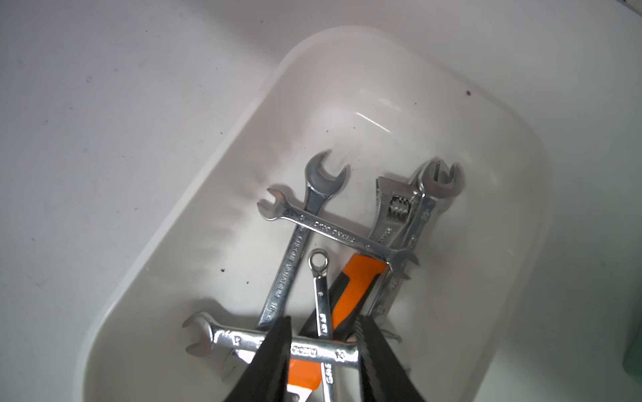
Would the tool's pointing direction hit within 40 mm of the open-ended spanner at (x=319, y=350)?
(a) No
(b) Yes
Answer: a
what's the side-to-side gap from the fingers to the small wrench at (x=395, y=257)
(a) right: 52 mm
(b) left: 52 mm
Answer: a
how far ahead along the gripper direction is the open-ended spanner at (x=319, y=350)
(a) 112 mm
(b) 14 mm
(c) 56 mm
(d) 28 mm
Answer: d
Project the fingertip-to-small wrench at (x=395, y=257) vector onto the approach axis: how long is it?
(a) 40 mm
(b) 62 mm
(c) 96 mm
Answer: b
